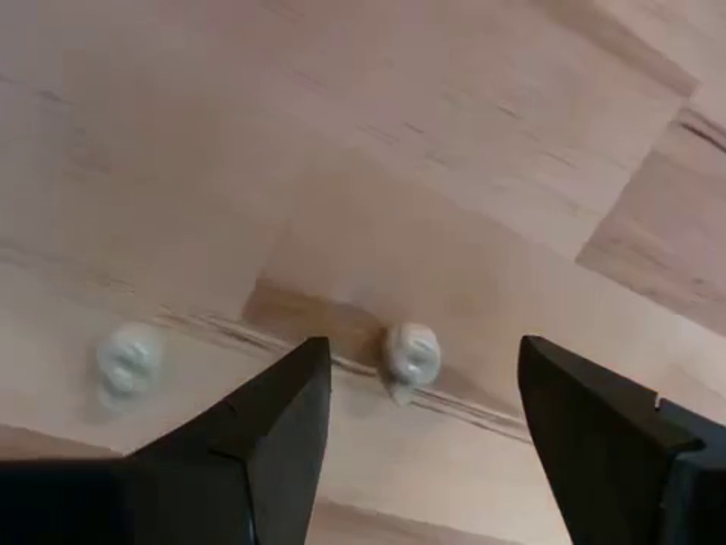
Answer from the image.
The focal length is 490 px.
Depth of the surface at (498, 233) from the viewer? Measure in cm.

10.4

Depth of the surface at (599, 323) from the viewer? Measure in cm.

11.6

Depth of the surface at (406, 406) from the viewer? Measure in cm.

12.2

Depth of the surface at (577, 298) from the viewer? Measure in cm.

11.3

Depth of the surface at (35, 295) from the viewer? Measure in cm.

10.1

